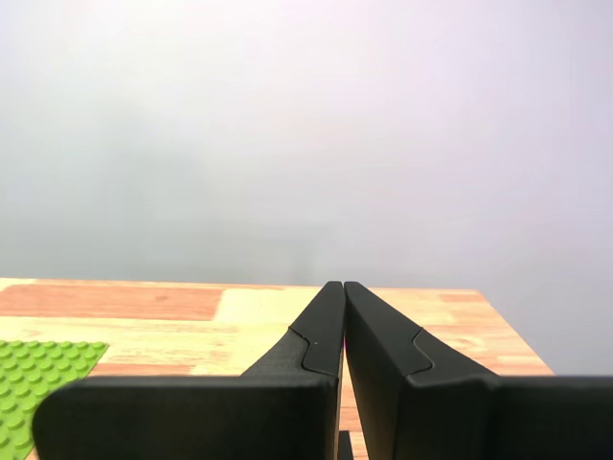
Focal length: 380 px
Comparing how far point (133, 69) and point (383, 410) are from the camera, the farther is point (133, 69).
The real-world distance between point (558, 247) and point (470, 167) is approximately thirty-seven centimetres.
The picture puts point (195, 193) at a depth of one hundred one centimetres.
